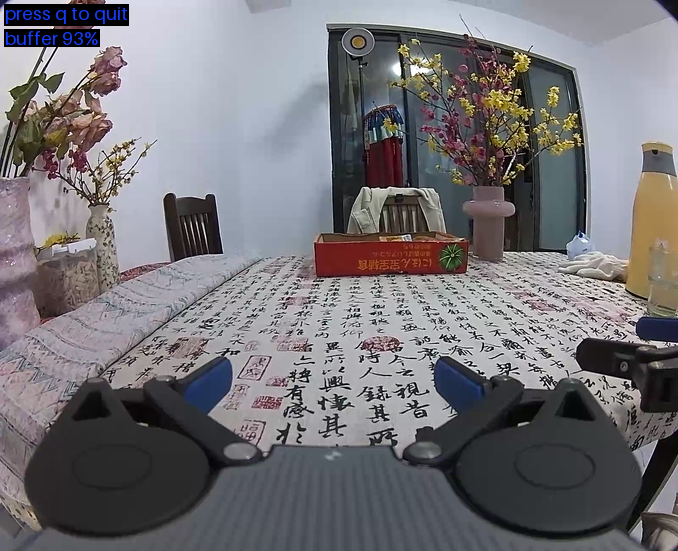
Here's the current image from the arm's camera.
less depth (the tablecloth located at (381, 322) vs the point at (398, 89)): the tablecloth located at (381, 322)
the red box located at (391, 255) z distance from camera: 24.7 inches
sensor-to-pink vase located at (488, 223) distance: 29.6 inches
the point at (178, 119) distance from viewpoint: 40.0 inches
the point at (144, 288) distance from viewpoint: 20.5 inches
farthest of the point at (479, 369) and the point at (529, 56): the point at (529, 56)
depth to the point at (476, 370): 10.2 inches
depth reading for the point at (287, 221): 83.6 inches
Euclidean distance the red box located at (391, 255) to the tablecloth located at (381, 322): 10.6 inches
